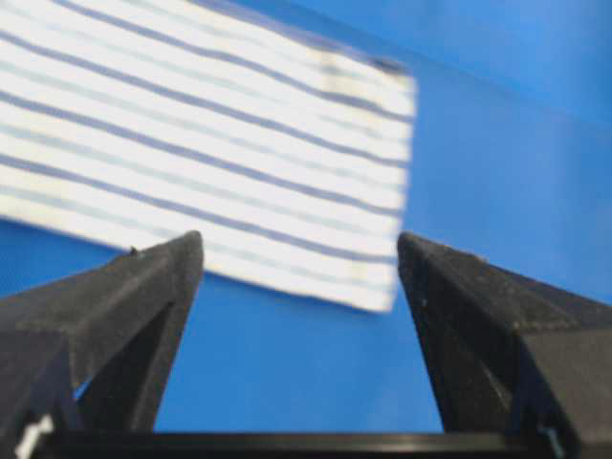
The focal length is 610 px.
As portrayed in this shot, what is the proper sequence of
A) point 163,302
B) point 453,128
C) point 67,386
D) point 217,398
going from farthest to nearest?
point 453,128 > point 217,398 > point 163,302 > point 67,386

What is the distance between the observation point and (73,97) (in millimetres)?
277

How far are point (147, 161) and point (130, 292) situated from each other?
179 mm

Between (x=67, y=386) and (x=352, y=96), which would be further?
(x=352, y=96)

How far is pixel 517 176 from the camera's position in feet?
1.160

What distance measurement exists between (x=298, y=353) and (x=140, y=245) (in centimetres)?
9.0

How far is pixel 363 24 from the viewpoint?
33.7 centimetres

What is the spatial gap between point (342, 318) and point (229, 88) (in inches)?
5.00

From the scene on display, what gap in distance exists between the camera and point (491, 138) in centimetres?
35.2

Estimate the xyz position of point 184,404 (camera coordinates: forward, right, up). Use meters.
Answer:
(0.268, -0.049, -0.076)

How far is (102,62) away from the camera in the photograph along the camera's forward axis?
28.4cm

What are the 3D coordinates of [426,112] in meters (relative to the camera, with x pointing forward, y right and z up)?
(0.340, 0.074, 0.067)

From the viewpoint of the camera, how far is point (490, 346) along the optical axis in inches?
3.97

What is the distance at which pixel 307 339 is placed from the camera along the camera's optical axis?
292mm

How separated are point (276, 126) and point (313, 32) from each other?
58mm

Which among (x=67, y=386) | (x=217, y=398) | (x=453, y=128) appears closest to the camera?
(x=67, y=386)

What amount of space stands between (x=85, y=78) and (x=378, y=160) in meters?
0.149

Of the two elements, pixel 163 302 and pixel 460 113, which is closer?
pixel 163 302

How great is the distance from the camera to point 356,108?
31.3 centimetres

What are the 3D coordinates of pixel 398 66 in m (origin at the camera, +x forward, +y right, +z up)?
(0.337, 0.057, 0.092)

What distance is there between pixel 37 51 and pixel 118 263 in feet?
0.618

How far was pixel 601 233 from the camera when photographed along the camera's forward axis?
36.7 cm

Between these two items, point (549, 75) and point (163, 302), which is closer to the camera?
point (163, 302)
